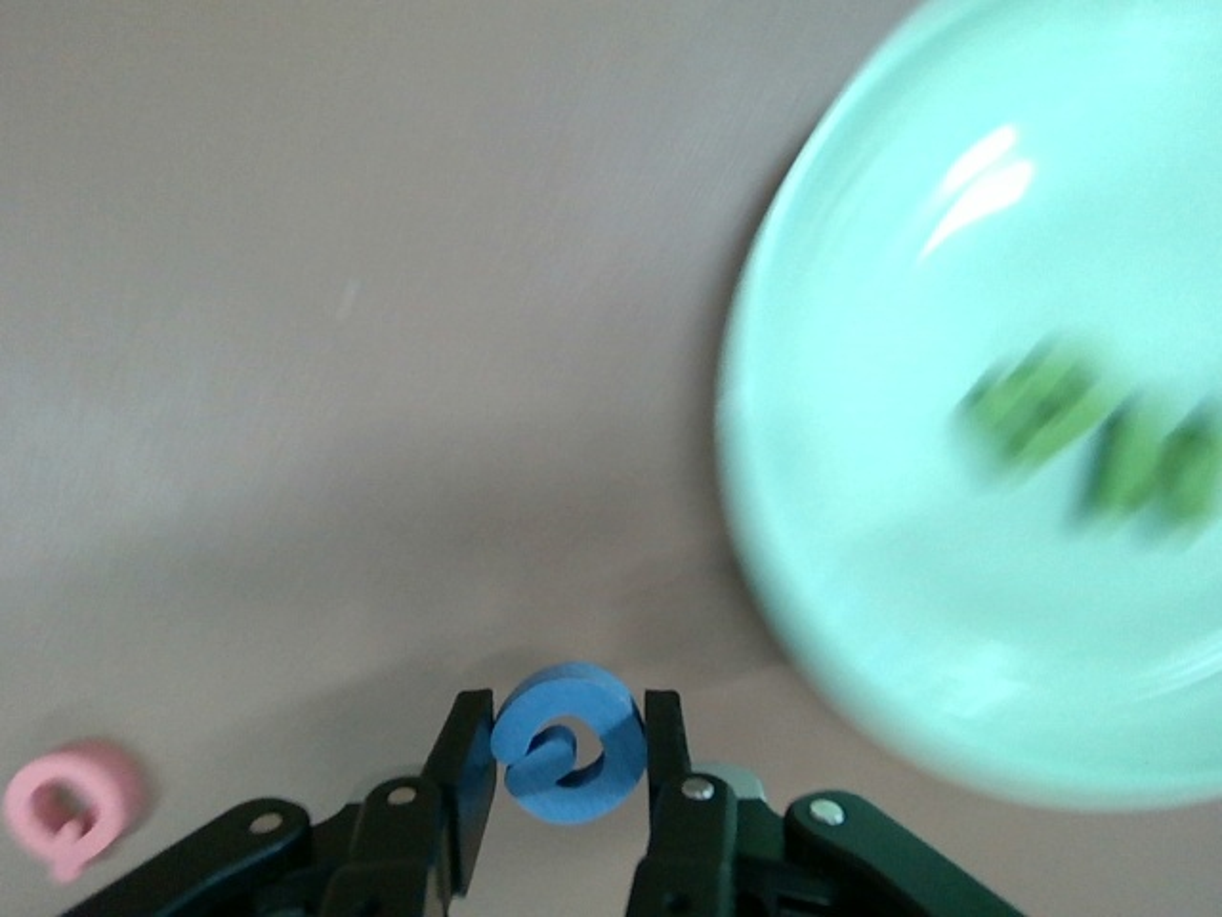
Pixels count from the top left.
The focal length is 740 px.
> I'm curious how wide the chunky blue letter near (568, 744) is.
Roughly 1.2 in.
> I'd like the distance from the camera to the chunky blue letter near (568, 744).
Depth: 5.9 in.
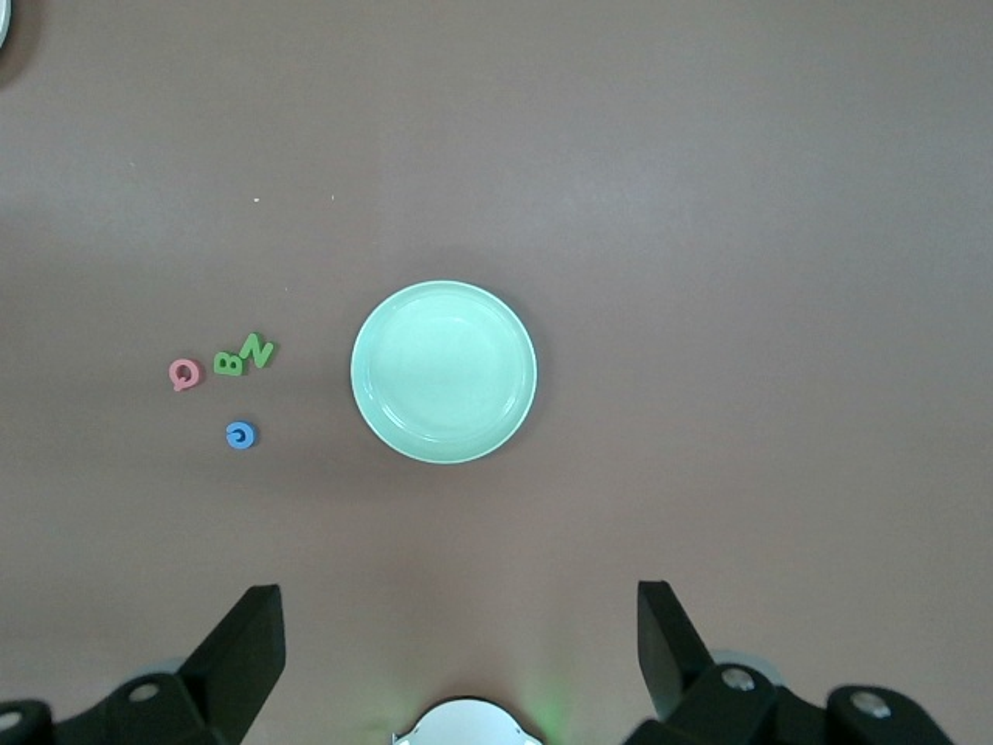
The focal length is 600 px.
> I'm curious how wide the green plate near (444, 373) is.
Roughly 7.8 in.
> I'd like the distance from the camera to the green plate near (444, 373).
Depth: 26.1 in.
